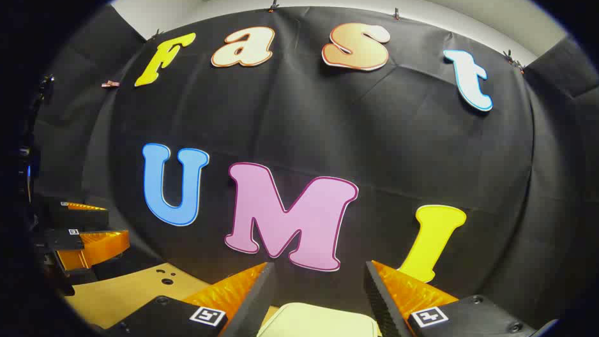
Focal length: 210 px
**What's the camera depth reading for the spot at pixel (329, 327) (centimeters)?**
28.3

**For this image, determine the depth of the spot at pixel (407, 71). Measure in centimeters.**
45.4

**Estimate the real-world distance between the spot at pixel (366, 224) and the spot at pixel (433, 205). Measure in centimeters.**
17.8

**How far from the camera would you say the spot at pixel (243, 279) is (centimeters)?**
10.7

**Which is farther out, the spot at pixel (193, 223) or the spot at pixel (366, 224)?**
spot at pixel (193, 223)

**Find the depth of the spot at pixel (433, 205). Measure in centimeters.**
42.4

